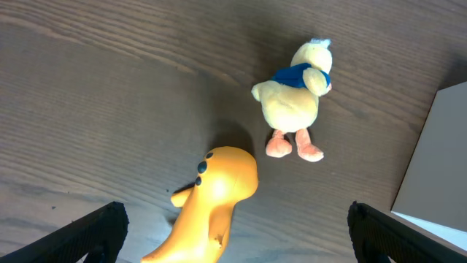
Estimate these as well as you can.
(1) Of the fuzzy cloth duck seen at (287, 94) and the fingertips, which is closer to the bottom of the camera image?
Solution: The fingertips are closer to the bottom edge than the fuzzy cloth duck seen at (287, 94).
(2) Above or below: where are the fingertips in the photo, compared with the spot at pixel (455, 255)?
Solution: In the photo, the fingertips are above the spot at pixel (455, 255).
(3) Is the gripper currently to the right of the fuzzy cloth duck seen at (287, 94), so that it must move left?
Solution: No
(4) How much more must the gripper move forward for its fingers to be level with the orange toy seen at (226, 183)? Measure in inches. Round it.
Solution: About 5 in.
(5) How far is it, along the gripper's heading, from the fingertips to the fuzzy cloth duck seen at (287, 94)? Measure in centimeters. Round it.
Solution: 18 cm or so.
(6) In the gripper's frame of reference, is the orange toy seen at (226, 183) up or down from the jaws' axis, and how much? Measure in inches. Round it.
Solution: Shift 3 in down.
